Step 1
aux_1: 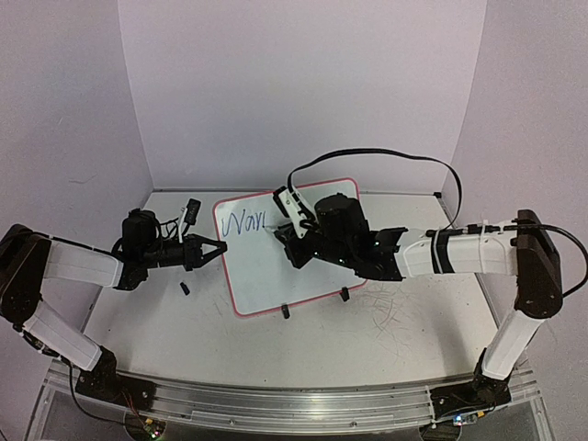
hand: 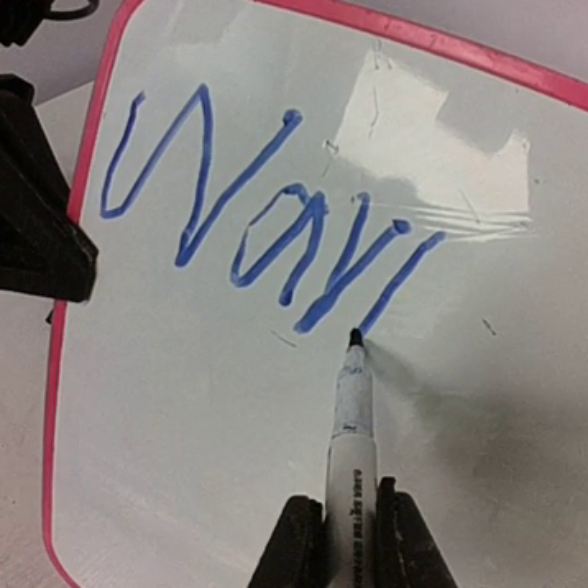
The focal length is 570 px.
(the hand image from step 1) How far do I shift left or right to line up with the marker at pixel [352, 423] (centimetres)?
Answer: Left 0.1 cm
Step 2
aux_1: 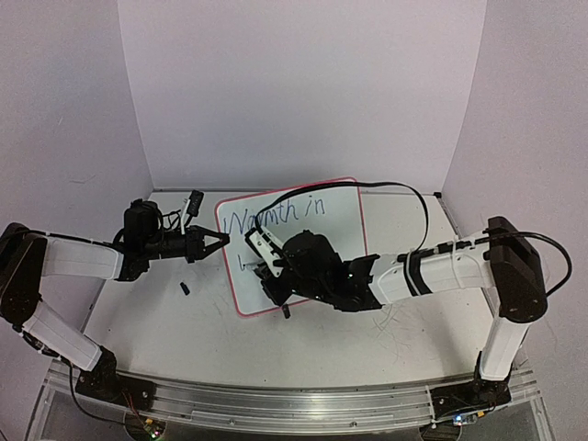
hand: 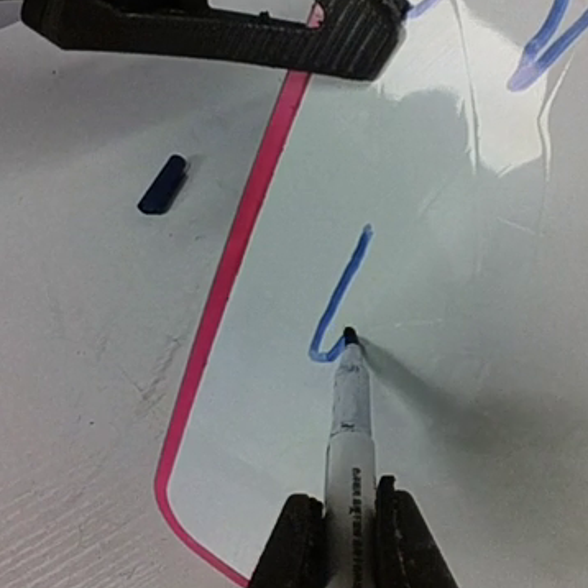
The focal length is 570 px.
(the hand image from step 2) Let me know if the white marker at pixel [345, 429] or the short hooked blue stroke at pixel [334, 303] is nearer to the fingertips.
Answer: The white marker
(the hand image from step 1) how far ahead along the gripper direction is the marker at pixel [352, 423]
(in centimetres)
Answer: 2.2 cm
